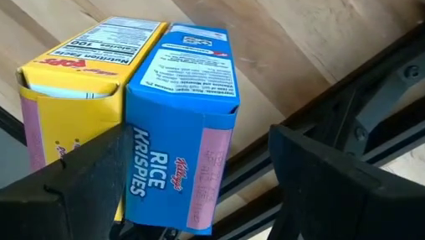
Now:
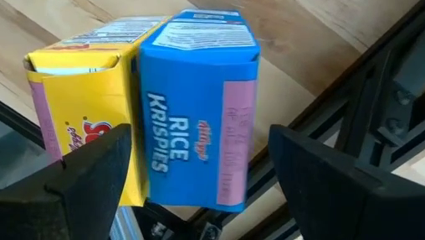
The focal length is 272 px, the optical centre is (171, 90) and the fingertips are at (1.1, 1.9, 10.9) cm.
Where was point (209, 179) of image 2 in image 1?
[181, 206]
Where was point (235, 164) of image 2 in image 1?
[206, 196]
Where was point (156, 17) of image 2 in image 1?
[148, 23]
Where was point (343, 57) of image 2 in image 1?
[314, 86]
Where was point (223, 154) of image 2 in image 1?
[196, 188]
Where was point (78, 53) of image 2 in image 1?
[75, 74]
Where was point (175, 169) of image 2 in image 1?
[151, 195]
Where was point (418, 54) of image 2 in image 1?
[380, 95]
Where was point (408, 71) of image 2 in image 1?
[369, 111]
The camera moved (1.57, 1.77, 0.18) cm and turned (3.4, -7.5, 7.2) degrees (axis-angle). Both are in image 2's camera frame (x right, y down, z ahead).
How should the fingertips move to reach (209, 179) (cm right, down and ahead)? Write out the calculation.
In image 1: (181, 206)
Lens distortion: small
Without the rotation = (181, 206) rotated by (-3.4, 7.5, -7.2) degrees = (234, 223)
Disparity in y = 223 - 179 = 44 px
Pixels from centre = 223 - 90 = 133 px
Depth = (focal length · move down - pixels from centre · move ahead) / disparity = (272 · 1.77 - 133 · 0.18) / 44 = (481.44 - 23.94) / 44 = 457.5 / 44 = 10.4 cm
Right of the camera = (x - centre x) · depth / focal length = (209 - 171) · 10.4 / 272 = 1.5 cm
Down from the camera = (y - centre y) · depth / focal length = (179 - 90) · 10.4 / 272 = 3.4 cm
Offset = (right, down, depth) - fingertips = (1.5, 3.4, 10.4) - (1.1, 1.9, 10.9) = (0.4, 1.5, -0.5) cm
If I closed now, would that point be between the fingertips? maybe
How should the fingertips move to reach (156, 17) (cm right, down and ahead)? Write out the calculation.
In image 1: (148, 23)
Lens distortion: small
Without the rotation = (148, 23) rotated by (-3.4, 7.5, -7.2) degrees = (177, 41)
Disparity in y = 41 - 17 = 24 px
Pixels from centre = 41 - 90 = -49 px
Depth = (focal length · move down - pixels from centre · move ahead) / disparity = (272 · 1.77 - (-49) · 0.18) / 24 = (481.44 - (-8.82)) / 24 = 490.26 / 24 = 20.4 cm
Right of the camera = (x - centre x) · depth / focal length = (156 - 171) · 20.4 / 272 = -1.1 cm
Down from the camera = (y - centre y) · depth / focal length = (17 - 90) · 20.4 / 272 = -5.5 cm
Offset = (right, down, depth) - fingertips = (-1.1, -5.5, 20.4) - (1.1, 1.9, 10.9) = (-2.2, -7.4, 9.5) cm
If I closed now, would that point be between the fingertips? no
